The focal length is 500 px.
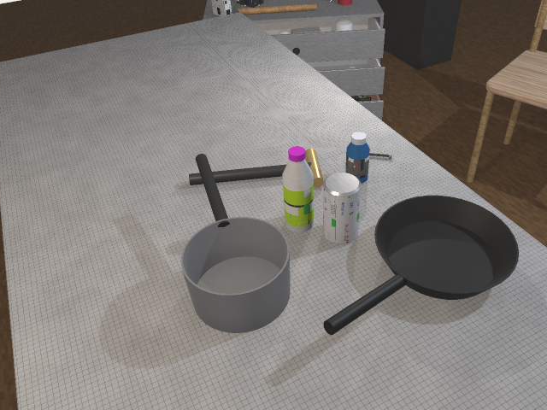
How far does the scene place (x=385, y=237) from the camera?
2.944 feet

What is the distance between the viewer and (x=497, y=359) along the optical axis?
0.715m

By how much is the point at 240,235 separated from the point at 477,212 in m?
0.438

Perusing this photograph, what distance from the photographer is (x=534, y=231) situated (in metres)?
1.883

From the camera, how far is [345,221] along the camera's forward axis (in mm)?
874

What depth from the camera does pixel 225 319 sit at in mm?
761

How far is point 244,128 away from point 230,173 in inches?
8.74

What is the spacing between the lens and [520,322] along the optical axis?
0.759 meters

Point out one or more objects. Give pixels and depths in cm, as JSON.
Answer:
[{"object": "bottle", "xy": [298, 191], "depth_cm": 88.3}, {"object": "pan", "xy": [437, 252], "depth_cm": 87.9}, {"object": "can", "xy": [341, 207], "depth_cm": 85.4}, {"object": "pot", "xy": [236, 267], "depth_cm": 88.3}]

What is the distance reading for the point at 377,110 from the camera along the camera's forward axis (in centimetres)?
197.4

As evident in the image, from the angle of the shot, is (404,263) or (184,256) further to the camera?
(404,263)

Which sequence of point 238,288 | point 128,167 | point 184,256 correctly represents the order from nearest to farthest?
point 184,256 < point 238,288 < point 128,167

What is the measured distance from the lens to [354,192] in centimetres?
84.0

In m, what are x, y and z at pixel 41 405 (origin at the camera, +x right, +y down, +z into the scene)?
(-0.325, 0.281, 0.712)

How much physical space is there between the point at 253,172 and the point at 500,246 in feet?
1.668

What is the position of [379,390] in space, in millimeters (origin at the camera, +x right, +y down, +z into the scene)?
(148, 260, 691)

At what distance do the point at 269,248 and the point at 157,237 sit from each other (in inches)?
9.29

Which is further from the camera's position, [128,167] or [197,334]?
[128,167]
